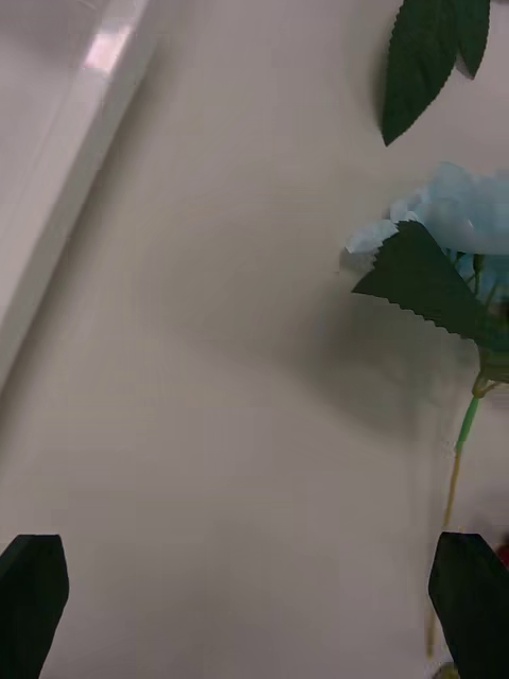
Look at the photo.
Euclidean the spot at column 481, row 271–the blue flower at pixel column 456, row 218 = 38 millimetres
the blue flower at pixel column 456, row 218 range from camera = 217 millimetres
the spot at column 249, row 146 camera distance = 204 millimetres
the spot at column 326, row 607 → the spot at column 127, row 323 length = 202 millimetres
